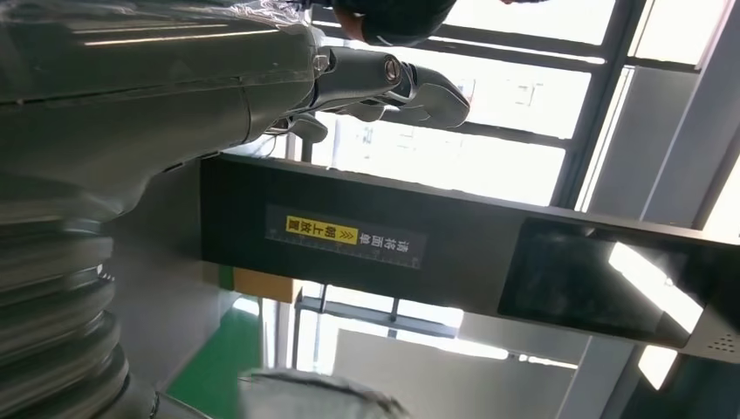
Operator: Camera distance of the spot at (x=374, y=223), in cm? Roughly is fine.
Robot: 45 cm.
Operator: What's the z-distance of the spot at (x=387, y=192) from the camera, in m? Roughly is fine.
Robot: 0.44 m.
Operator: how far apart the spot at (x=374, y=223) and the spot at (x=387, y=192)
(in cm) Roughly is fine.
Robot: 4 cm.
